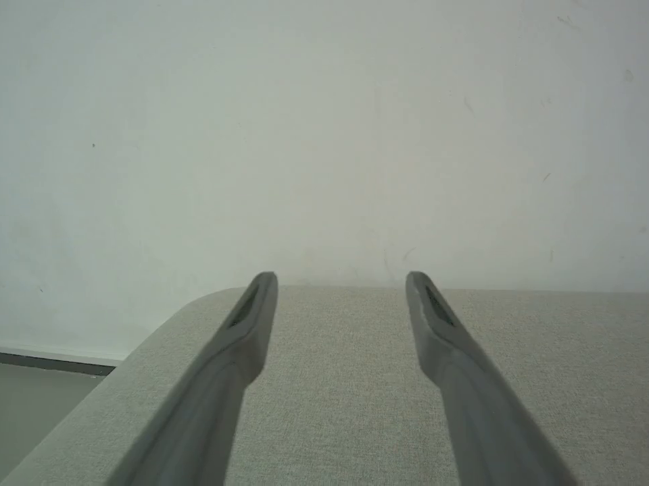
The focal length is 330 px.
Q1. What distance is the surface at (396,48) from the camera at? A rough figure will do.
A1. 43 cm

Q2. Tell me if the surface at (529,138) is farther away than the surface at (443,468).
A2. Yes

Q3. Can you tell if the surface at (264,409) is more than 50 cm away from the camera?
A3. No

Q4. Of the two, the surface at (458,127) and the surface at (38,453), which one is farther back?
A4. The surface at (458,127)

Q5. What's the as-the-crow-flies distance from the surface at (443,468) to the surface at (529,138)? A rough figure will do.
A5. 43 cm

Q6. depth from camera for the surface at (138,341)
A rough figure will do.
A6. 86 cm

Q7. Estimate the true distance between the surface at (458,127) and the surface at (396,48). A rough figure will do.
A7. 14 cm

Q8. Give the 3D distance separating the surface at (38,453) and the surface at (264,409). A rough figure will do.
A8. 21 cm

